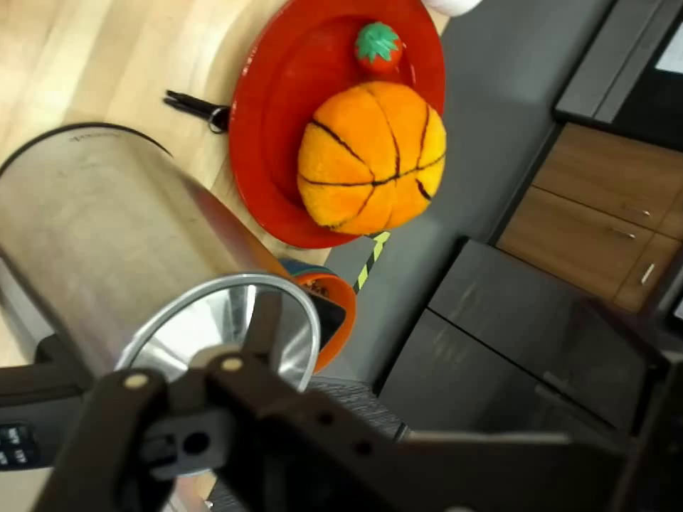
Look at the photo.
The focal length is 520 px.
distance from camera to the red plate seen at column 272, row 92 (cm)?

45.1 centimetres

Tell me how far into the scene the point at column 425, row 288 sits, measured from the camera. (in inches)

109.8 inches

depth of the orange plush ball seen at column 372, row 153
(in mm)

436 millimetres

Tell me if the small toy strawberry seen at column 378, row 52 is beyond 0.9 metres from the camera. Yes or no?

no

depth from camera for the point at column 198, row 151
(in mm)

438 millimetres

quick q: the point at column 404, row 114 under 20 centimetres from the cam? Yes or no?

no

